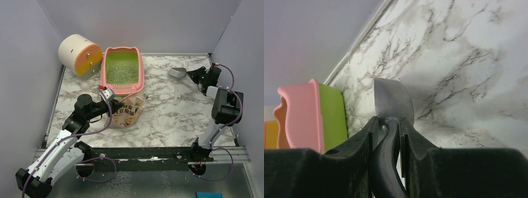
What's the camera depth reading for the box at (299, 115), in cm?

37.8 centimeters

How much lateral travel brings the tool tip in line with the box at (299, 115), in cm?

left 22.0 centimeters

